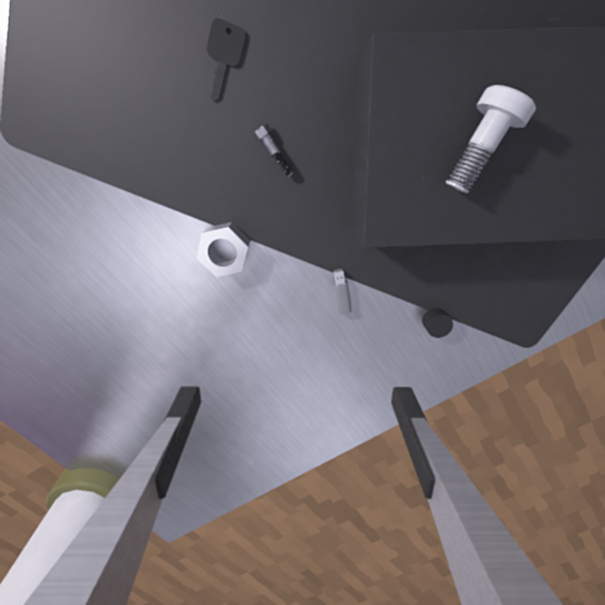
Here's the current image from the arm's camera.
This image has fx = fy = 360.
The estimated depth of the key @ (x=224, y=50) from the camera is 25.6cm.
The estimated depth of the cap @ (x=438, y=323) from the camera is 33.7cm.
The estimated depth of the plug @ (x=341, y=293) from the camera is 32.7cm.
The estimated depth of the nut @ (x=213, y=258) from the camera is 30.9cm.
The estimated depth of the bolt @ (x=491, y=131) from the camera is 21.3cm.
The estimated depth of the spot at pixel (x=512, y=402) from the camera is 128.2cm.
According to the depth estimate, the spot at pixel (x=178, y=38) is 25.5cm from the camera.
